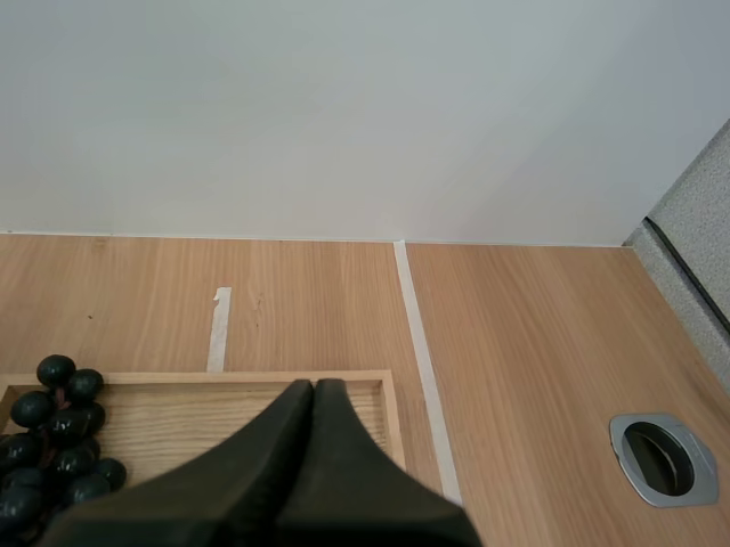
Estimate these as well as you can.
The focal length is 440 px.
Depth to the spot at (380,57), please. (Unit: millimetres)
299 millimetres
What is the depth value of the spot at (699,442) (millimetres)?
352 millimetres
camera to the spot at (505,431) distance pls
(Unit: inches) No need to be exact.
13 inches
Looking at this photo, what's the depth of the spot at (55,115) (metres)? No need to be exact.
0.31 metres
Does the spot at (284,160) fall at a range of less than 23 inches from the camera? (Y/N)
Y
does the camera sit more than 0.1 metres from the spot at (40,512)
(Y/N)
Y
